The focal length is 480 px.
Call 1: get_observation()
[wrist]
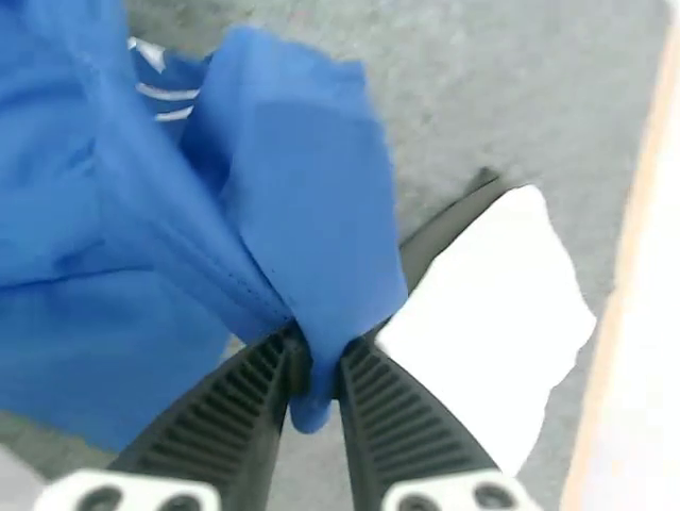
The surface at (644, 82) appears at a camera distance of 477 mm.
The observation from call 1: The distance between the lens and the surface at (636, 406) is 451 mm.
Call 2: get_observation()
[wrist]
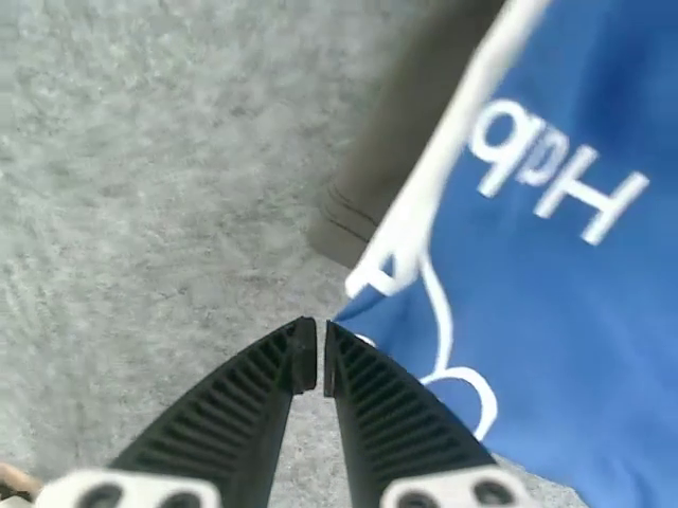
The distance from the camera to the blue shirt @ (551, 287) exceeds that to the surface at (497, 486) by 62 mm.
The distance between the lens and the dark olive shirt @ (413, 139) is 136 mm.
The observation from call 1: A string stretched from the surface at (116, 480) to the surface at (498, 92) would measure 382 mm.
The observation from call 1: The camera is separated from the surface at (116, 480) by 72 mm.
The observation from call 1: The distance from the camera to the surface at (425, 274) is 322 mm.
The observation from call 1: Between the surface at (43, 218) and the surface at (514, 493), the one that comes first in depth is the surface at (514, 493).
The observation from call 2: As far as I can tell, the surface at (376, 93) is 153 mm from the camera.
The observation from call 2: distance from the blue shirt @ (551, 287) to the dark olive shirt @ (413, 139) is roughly 58 mm
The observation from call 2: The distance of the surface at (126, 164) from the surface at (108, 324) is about 69 mm.
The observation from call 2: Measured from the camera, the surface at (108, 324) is 194 mm away.
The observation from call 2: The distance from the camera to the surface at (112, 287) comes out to 187 mm.
